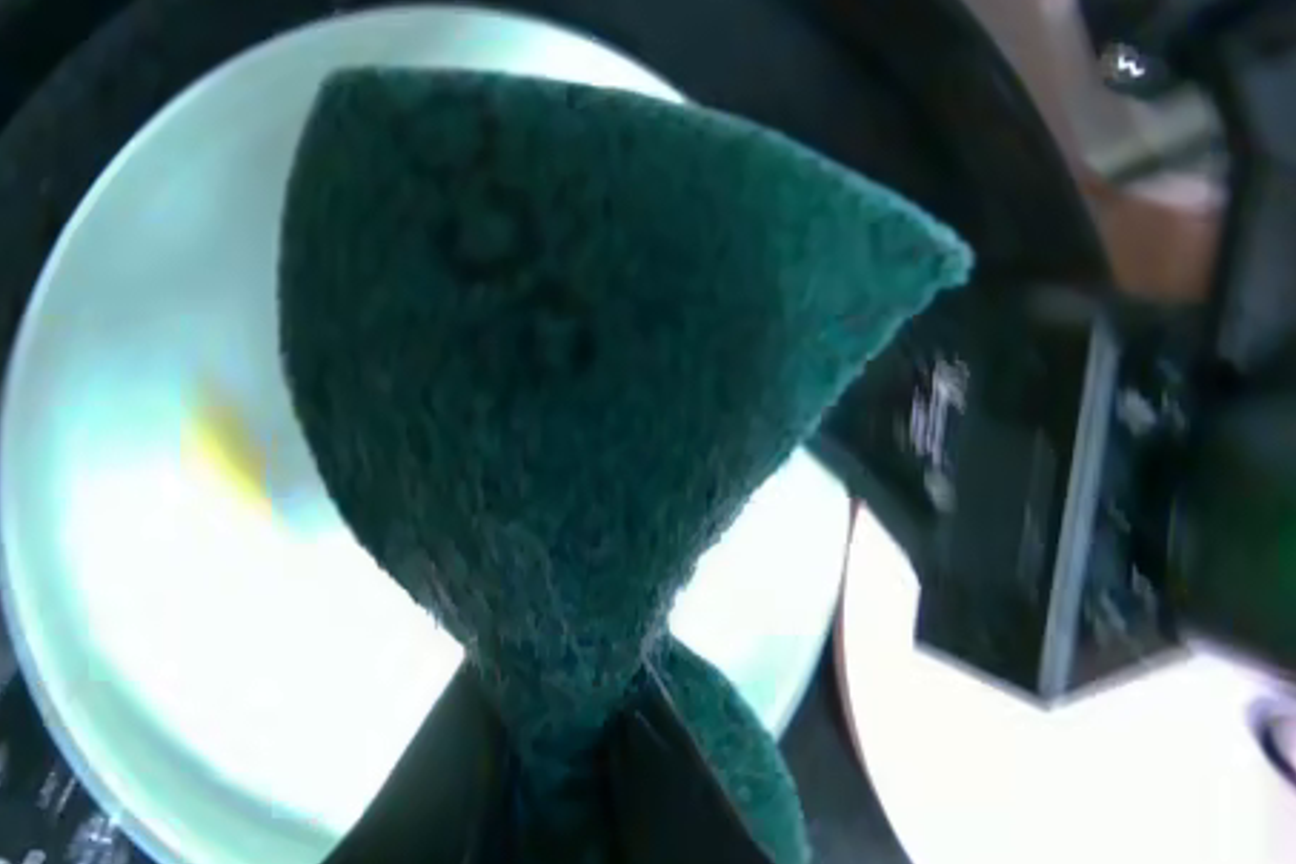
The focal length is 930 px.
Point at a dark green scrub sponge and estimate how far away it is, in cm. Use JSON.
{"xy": [599, 284], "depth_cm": 7.4}
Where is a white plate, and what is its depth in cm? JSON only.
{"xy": [238, 662], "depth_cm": 18.0}
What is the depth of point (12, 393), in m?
0.16
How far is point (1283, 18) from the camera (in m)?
0.14
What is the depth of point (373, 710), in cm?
19.3
